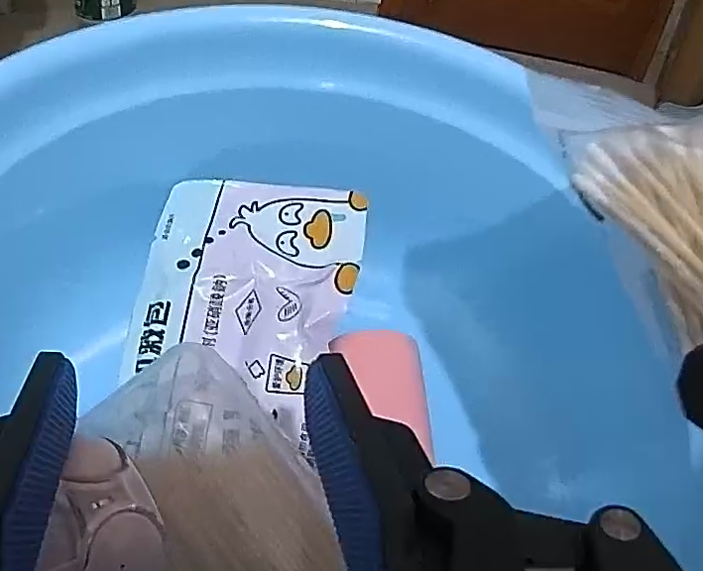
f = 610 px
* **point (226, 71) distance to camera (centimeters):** 21
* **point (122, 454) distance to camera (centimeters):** 12
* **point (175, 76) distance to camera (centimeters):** 20
